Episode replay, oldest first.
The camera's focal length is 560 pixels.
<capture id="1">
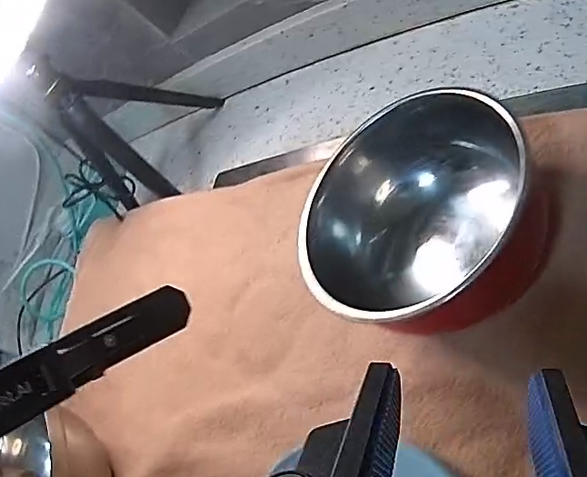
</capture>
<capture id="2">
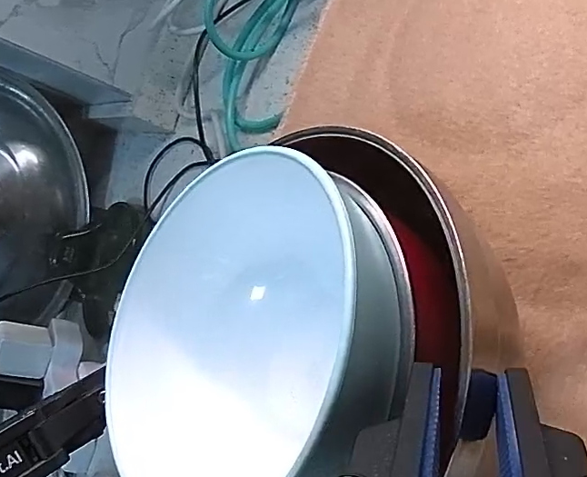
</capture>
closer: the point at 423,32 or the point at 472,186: the point at 472,186
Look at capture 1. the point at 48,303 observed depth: 71.4 centimeters
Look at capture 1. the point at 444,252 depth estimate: 24.9 centimeters
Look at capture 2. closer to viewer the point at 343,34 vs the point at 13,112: the point at 343,34
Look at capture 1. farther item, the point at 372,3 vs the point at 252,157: the point at 252,157
